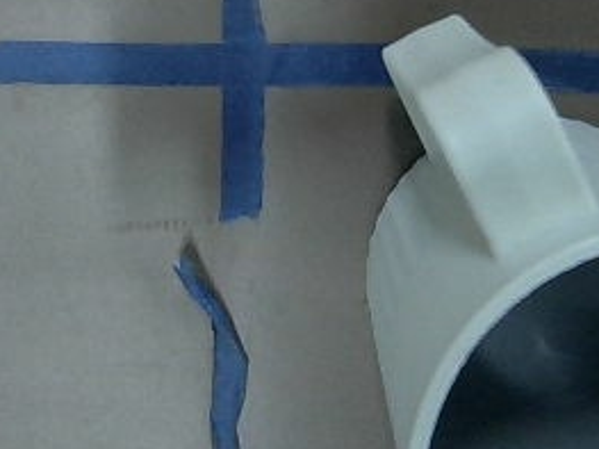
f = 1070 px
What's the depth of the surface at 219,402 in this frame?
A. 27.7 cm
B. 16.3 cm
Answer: A
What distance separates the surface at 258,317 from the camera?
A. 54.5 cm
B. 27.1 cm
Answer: B
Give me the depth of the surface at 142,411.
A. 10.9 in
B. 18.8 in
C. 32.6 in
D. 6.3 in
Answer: A
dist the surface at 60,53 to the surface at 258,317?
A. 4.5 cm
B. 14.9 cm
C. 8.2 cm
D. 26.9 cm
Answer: C
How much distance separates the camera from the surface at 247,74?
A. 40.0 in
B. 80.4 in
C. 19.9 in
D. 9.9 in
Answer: D
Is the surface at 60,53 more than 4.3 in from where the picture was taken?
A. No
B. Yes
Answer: B
